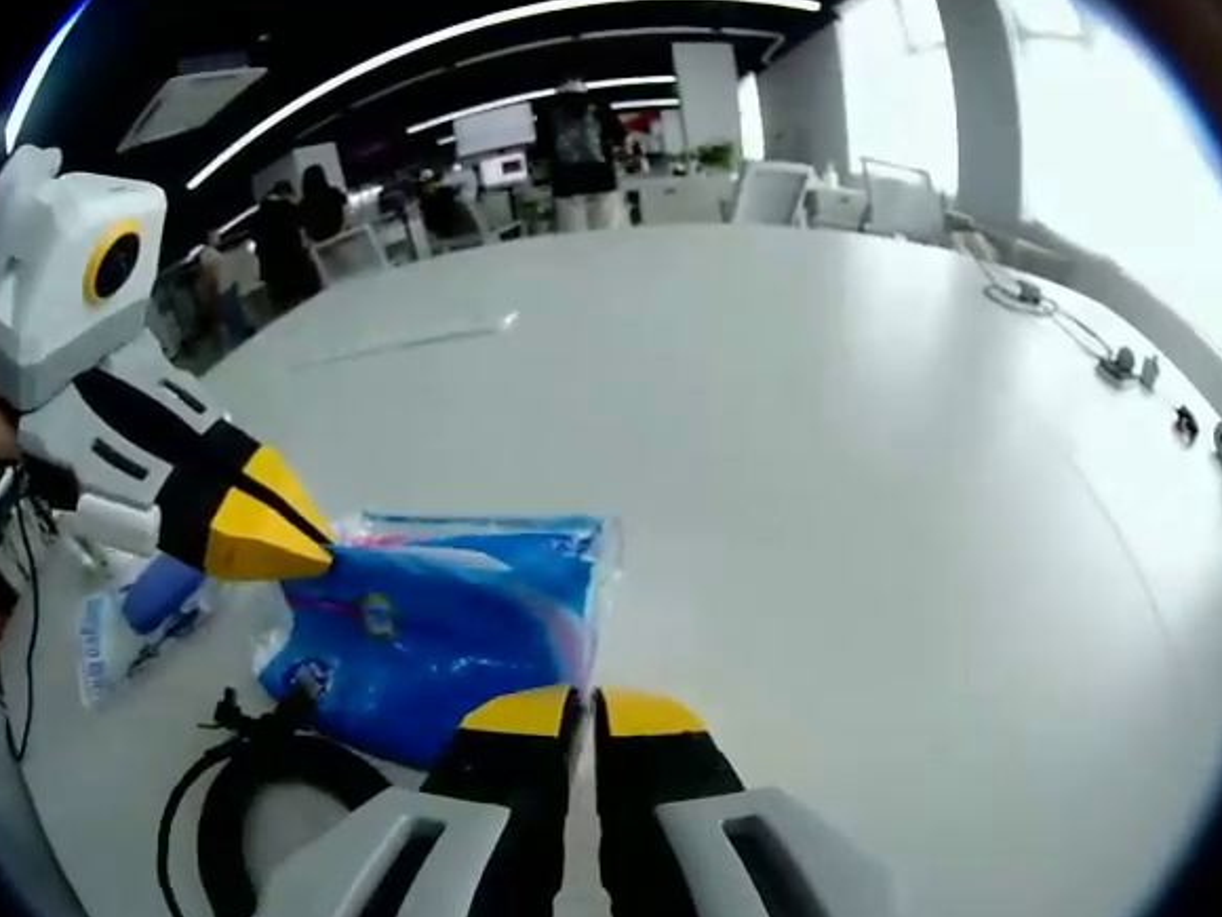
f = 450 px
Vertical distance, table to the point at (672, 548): 0 mm
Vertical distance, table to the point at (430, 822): 68 mm
